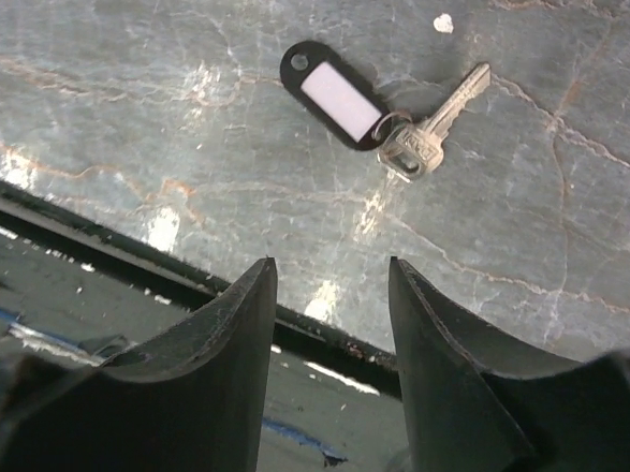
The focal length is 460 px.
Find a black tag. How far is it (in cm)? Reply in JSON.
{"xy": [322, 80], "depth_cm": 17.1}
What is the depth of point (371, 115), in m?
0.174
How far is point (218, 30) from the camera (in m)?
0.174
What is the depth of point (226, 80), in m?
0.183
